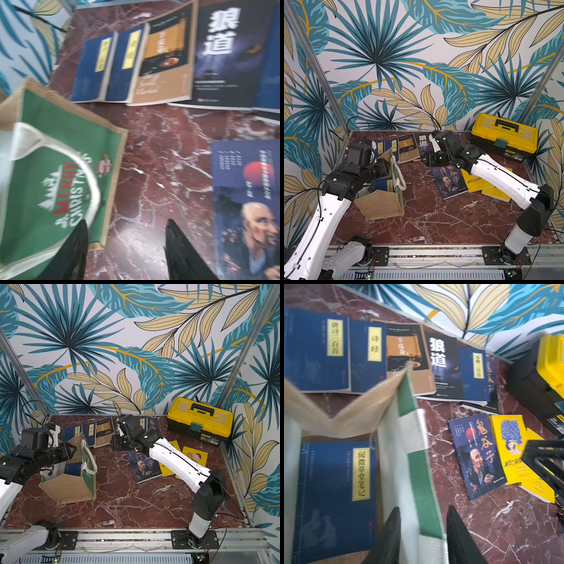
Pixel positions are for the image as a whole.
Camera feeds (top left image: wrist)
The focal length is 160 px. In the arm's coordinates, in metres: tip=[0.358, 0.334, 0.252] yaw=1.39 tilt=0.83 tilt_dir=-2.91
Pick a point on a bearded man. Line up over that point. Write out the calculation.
Bearded man: pixel (261, 227)
Where the gripper would land: (175, 199)
Error right in the image ≈ 0.123 m
Error up in the image ≈ -0.031 m
Image right, in the arm's axes = (cos(yaw), sin(yaw)) = (cos(1.39), sin(1.39)) = (0.180, 0.984)
Image up, in the arm's axes = (-sin(yaw), cos(yaw)) = (-0.984, 0.180)
Move = error right × image right + error up × image up = 0.123 × (0.180, 0.984) + (-0.031) × (-0.984, 0.180) = (0.053, 0.115) m
Goal = tip + move = (0.358, 0.334) + (0.053, 0.115) = (0.411, 0.449) m
Distance to move = √(0.053² + 0.115²) = 0.127 m
Lined up already (within 0.02 m)? 0.127 ≥ 0.02, so no
